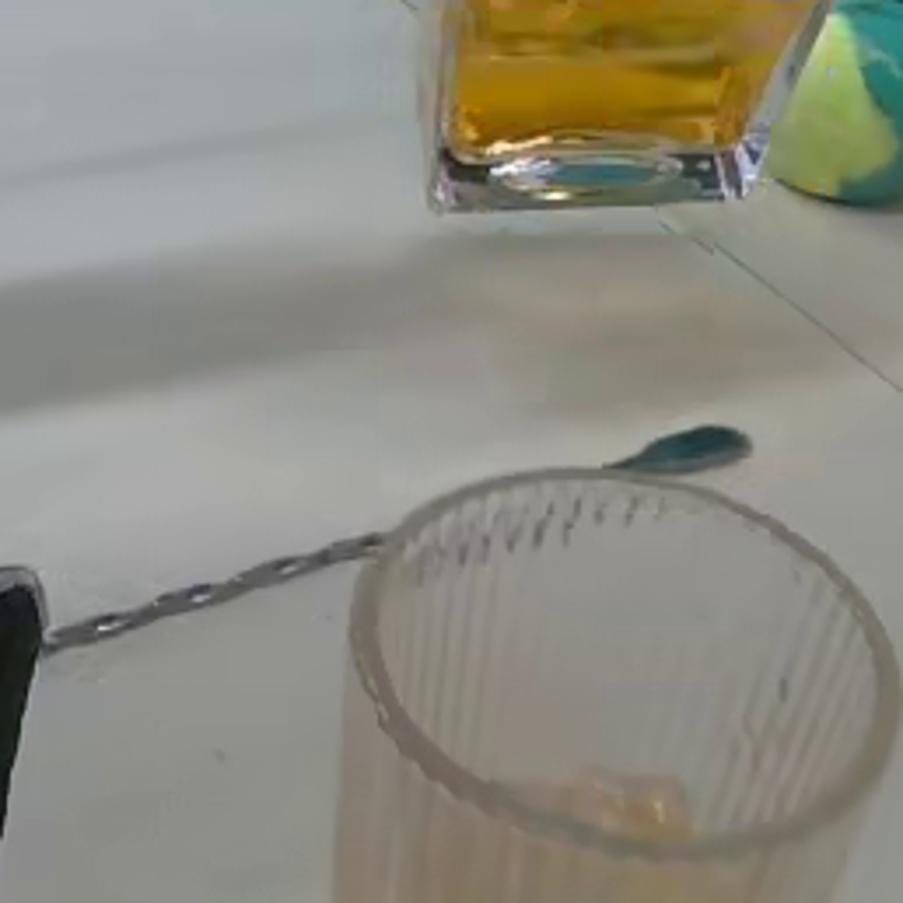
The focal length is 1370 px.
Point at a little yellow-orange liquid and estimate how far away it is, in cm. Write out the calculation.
Location: (652, 50)
Endpoints: (449, 50), (798, 33)
Span in pixels = √((798 - 449)² + (50 - 33)²) = 349 px
Actual span ≈ 9.3 cm
Distance = focal length · actual span / span in pixels = 1370 · 9.3 / 349 = 36.5 cm
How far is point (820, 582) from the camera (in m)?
0.18
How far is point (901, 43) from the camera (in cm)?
44.2
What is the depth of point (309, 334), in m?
0.39
